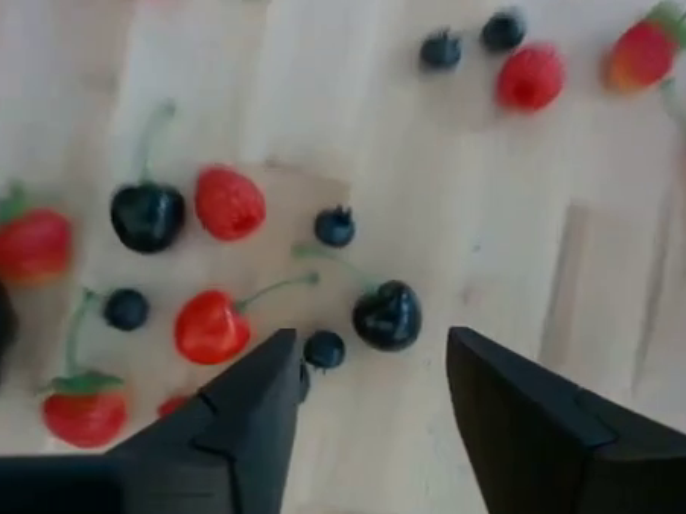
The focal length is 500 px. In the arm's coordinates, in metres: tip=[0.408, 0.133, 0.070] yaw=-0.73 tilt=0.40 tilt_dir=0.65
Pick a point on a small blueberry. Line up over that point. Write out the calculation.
Small blueberry: pixel (326, 350)
Where the gripper would land: (349, 328)
Gap right in the image ≈ -0.009 m
Gap up in the image ≈ -0.008 m
Image right, in the arm's axes = (cos(yaw), sin(yaw)) = (cos(-0.73), sin(-0.73)) = (0.745, -0.667)
Image up, in the arm's axes = (-sin(yaw), cos(yaw)) = (0.667, 0.745)
Move = gap right · image right + gap up · image up = -0.009 · (0.745, -0.667) + (-0.008) · (0.667, 0.745) = (-0.012, 0.000) m
New position = tip + move = (0.408, 0.133) + (-0.012, 0.000) = (0.396, 0.133) m
Distance to move = √((-0.012)² + 0.000²) = 0.012 m
Already lined up (within 0.02 m)? 0.012 < 0.02, so yes
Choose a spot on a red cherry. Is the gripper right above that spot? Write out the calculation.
Red cherry: pixel (210, 326)
Where the gripper would land: (349, 328)
Gap right in the image ≈ -0.048 m
Gap up in the image ≈ 0.003 m
Image right, in the arm's axes = (cos(yaw), sin(yaw)) = (cos(-0.73), sin(-0.73)) = (0.745, -0.667)
Image up, in the arm's axes = (-sin(yaw), cos(yaw)) = (0.667, 0.745)
Move = gap right · image right + gap up · image up = -0.048 · (0.745, -0.667) + 0.003 · (0.667, 0.745) = (-0.034, 0.034) m
New position = tip + move = (0.408, 0.133) + (-0.034, 0.034) = (0.374, 0.167) m
Distance to move = √((-0.034)² + 0.034²) = 0.048 m
Lined up (within 0.02 m)? 0.048 ≥ 0.02, so no
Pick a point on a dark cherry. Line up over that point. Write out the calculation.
Dark cherry: pixel (387, 314)
Where the gripper would land: (349, 328)
Gap right in the image ≈ 0.012 m
Gap up in the image ≈ 0.006 m
Image right, in the arm's axes = (cos(yaw), sin(yaw)) = (cos(-0.73), sin(-0.73)) = (0.745, -0.667)
Image up, in the arm's axes = (-sin(yaw), cos(yaw)) = (0.667, 0.745)
Move = gap right · image right + gap up · image up = 0.012 · (0.745, -0.667) + 0.006 · (0.667, 0.745) = (0.013, -0.004) m
New position = tip + move = (0.408, 0.133) + (0.013, -0.004) = (0.421, 0.129) m
Distance to move = √(0.013² + (-0.004)²) = 0.014 m
Already lined up (within 0.02 m)? 0.014 < 0.02, so yes
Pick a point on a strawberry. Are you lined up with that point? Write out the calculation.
Strawberry: pixel (227, 204)
Where the gripper would land: (349, 328)
Gap right in the image ≈ -0.043 m
Gap up in the image ≈ 0.043 m
Image right, in the arm's axes = (cos(yaw), sin(yaw)) = (cos(-0.73), sin(-0.73)) = (0.745, -0.667)
Image up, in the arm's axes = (-sin(yaw), cos(yaw)) = (0.667, 0.745)
Move = gap right · image right + gap up · image up = -0.043 · (0.745, -0.667) + 0.043 · (0.667, 0.745) = (-0.003, 0.061) m
New position = tip + move = (0.408, 0.133) + (-0.003, 0.061) = (0.405, 0.194) m
Distance to move = √((-0.003)² + 0.061²) = 0.061 m
Lined up (within 0.02 m)? 0.061 ≥ 0.02, so no
